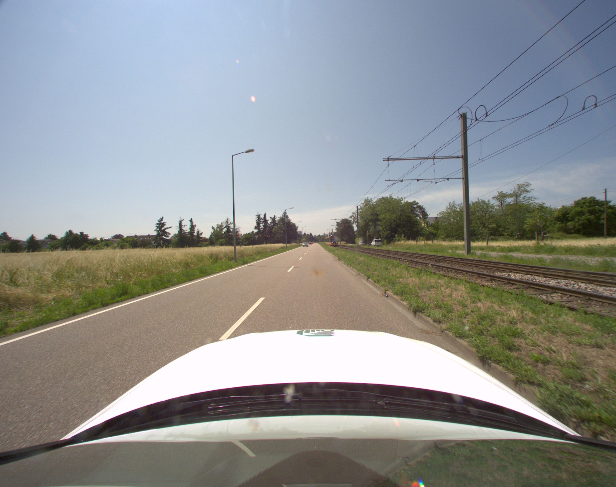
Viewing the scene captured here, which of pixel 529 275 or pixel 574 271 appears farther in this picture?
pixel 574 271

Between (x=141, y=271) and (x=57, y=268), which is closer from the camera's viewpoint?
(x=57, y=268)

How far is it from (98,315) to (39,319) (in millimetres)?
898

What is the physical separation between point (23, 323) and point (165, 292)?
3.07 m

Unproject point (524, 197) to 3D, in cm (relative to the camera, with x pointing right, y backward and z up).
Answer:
(5005, -5426, 1028)

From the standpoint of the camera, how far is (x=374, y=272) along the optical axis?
9205 millimetres

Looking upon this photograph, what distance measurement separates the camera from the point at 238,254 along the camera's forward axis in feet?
67.5

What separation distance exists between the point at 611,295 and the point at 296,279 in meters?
8.55

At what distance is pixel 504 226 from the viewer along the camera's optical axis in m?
62.2

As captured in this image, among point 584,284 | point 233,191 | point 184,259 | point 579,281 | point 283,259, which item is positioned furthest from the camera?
point 283,259

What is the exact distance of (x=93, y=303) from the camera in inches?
231

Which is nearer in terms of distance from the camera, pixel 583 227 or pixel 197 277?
pixel 197 277

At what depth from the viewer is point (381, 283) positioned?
7.33 meters

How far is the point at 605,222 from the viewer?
53.9m

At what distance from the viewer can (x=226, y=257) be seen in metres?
18.1

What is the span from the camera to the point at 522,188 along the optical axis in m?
51.8

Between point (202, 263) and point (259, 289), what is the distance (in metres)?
7.96

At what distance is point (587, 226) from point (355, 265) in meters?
78.8

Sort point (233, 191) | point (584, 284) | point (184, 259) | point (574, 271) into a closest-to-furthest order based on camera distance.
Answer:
point (584, 284)
point (574, 271)
point (184, 259)
point (233, 191)

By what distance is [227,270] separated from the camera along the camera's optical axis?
44.5 ft

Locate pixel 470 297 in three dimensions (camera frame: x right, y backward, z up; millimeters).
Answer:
(3215, -4673, -1099)

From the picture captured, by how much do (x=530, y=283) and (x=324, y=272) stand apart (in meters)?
7.71

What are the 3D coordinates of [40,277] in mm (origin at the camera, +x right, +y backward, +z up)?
(-7777, -6582, -991)
